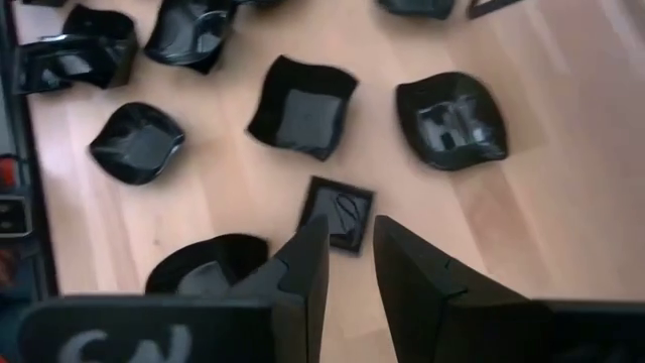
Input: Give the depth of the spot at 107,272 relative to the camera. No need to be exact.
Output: 350 millimetres or so.
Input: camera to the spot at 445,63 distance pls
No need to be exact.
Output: It's about 324 millimetres away.
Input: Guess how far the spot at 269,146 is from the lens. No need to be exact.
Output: Estimated at 342 millimetres.
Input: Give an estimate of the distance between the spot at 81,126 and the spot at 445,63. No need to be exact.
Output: Around 415 millimetres.
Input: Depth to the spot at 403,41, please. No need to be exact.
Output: The camera is 334 millimetres from the spot at 403,41.
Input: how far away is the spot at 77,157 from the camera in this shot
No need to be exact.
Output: Maybe 378 millimetres.
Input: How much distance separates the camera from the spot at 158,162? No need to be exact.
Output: Estimated at 350 millimetres.
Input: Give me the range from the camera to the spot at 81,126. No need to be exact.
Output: Roughly 384 millimetres.
